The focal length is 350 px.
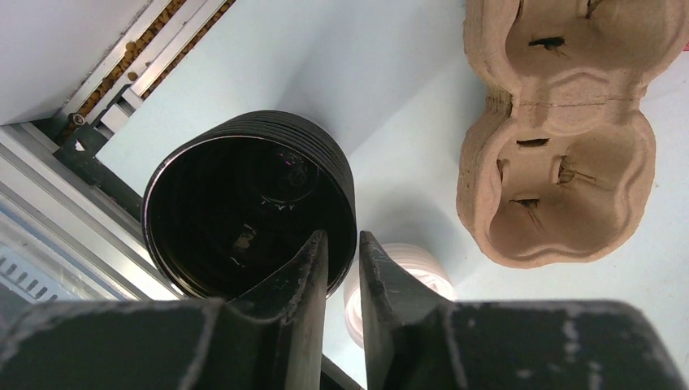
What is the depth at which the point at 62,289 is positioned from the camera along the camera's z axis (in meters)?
0.322

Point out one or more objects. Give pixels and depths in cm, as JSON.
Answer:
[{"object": "black cup", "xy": [244, 211], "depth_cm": 20.8}]

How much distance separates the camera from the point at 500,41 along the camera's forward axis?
0.592 ft

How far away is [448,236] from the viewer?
0.307 m

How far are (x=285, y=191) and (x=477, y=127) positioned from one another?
0.428ft

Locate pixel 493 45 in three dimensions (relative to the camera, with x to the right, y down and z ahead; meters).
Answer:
(0.077, -0.079, 0.181)

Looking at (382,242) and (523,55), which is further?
(382,242)

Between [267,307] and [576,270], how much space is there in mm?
340

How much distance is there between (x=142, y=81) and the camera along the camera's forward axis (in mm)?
279

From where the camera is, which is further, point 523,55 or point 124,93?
point 124,93

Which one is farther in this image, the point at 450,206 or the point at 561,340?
the point at 450,206

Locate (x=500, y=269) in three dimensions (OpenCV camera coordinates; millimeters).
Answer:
(141, 67, 319)

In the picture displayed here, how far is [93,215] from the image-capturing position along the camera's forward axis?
0.985 feet

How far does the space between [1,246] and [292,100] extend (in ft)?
0.958

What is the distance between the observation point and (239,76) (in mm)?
261

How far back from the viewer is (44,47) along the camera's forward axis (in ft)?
0.783

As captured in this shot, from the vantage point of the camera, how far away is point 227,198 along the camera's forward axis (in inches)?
7.99

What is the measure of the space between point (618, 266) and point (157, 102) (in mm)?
423
